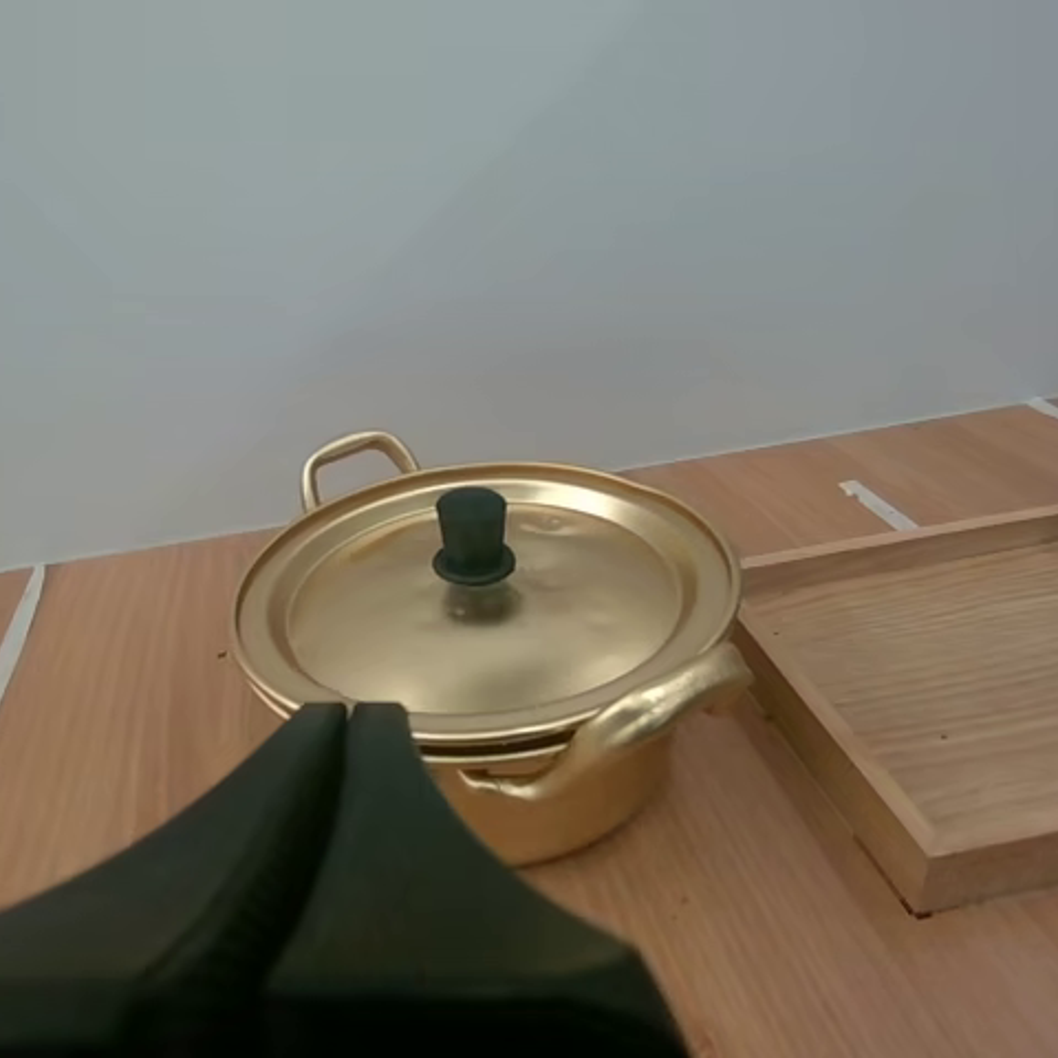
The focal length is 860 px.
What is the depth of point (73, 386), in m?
0.443
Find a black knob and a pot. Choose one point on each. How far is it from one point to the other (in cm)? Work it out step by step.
Black knob: pixel (474, 556), depth ≈ 28.4 cm
Pot: pixel (543, 607), depth ≈ 27.4 cm
Difference in the image plane ≈ 2.6 cm
Depth difference = 28.4 − 27.4 = 1.0 cm
Total distance = √(difference in the image plane² + depth difference²) = √(2.6² + 1.0²) = 2.8 cm
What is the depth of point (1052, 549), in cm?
38.5
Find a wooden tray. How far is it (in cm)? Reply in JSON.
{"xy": [944, 671], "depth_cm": 32.5}
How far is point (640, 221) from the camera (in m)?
0.451
